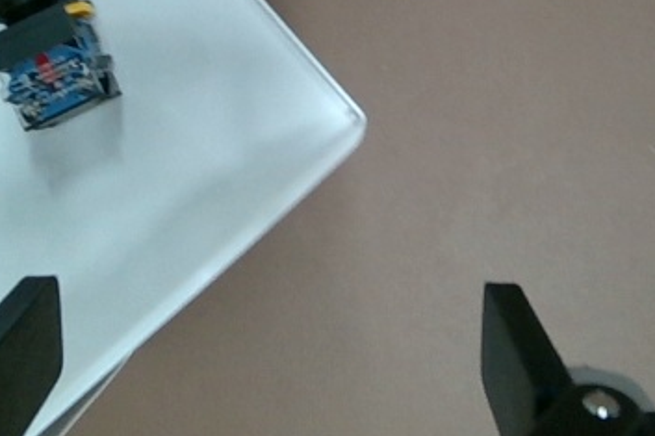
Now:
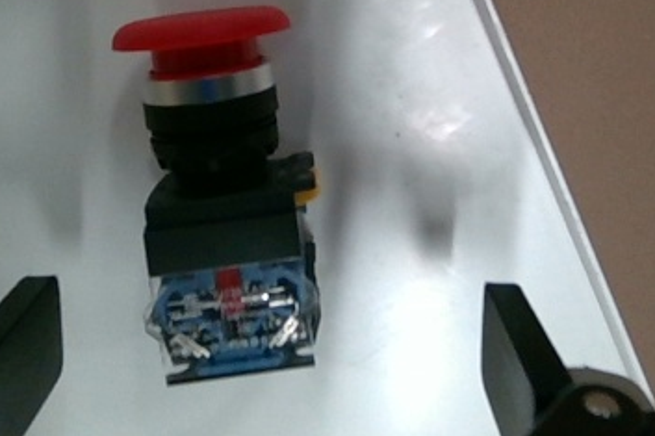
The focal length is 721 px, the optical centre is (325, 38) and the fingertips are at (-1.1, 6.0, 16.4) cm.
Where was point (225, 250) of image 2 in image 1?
[36, 43]
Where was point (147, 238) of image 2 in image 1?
out of view
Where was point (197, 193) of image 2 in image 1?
[14, 21]
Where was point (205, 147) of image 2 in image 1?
out of view
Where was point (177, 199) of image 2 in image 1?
[4, 28]
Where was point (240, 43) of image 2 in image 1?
out of view
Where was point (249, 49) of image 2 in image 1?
out of view
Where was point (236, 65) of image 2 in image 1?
out of view
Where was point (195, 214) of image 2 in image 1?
[14, 30]
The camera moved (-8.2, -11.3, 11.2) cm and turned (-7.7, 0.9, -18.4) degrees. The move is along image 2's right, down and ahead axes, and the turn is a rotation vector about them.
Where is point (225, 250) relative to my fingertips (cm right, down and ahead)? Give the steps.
Same point in image 1: (36, 43)
Lens distortion: small
Corrected for the turn = (36, 43) rotated by (7.7, -0.9, 18.4) degrees = (47, -149)
Shift in y = -149 − 250 = -399 px
Pixels from centre = -149 − 38 = -187 px
Depth = (focal length × move down − pixels from centre × move ahead) ÷ shift = (721 × (-11.3) − (-187) × 11.2) ÷ (-399) = (-8147.3 − (-2094.4)) ÷ (-399) = -6052.9 ÷ (-399) = 15.2 cm
Right of the camera = (x − centre x) × depth ÷ focal length = (225 − 325) × 15.2 ÷ 721 = -2.1 cm
Down from the camera = (y − centre y) × depth ÷ focal length = (250 − 38) × 15.2 ÷ 721 = 4.5 cm
From the fingertips = (right, down, depth) − fingertips = (-2.1, 4.5, 15.2) − (-1.1, 6.0, 16.4) = (-1.0, -1.5, -1.2) cm
Between the fingers? maybe
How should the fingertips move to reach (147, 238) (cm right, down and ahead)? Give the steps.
Same point in image 1: out of view, so can't triangulate
Depth by eye ≈ 15.0 cm
Right of the camera = (x − centre x) × depth ÷ focal length = (147 − 325) × 15.0 ÷ 721 = -3.7 cm
Down from the camera = (y − centre y) × depth ÷ focal length = (238 − 38) × 15.0 ÷ 721 = 4.2 cm
From the fingertips = (right, down, depth) − fingertips = (-3.7, 4.2, 15.0) − (-1.1, 6.0, 16.4) = (-2.6, -1.8, -1.4) cm
Between the fingers? no
